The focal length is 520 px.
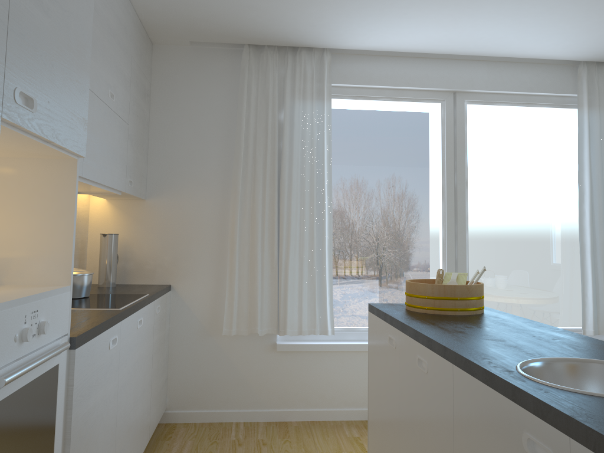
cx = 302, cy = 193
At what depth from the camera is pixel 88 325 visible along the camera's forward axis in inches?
76.9

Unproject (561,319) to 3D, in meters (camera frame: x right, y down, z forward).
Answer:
(2.01, 0.98, 4.05)

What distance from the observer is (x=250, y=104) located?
3.82 meters

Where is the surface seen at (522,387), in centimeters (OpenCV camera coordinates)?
(51, 45, 122)

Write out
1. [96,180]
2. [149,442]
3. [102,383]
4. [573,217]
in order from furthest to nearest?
1. [573,217]
2. [149,442]
3. [96,180]
4. [102,383]

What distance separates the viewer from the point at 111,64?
279 centimetres

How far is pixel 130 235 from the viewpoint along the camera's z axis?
372cm

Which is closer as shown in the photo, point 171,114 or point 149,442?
point 149,442

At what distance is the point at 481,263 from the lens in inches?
159

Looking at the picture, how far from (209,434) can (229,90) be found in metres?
2.39

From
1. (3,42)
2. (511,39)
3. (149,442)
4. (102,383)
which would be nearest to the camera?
(3,42)

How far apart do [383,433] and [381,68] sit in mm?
2609

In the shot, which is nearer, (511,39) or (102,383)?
(102,383)

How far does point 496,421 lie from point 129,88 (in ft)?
8.91

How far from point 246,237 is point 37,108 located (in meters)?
2.43

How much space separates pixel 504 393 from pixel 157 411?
8.54 feet

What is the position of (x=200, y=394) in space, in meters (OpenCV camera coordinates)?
(-0.71, 1.42, 3.67)

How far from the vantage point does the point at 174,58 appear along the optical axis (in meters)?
3.86

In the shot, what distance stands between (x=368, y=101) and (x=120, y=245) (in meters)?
2.14

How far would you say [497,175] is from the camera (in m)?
4.11

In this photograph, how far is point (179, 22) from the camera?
136 inches

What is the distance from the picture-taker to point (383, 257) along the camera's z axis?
397cm

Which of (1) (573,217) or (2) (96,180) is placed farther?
(1) (573,217)
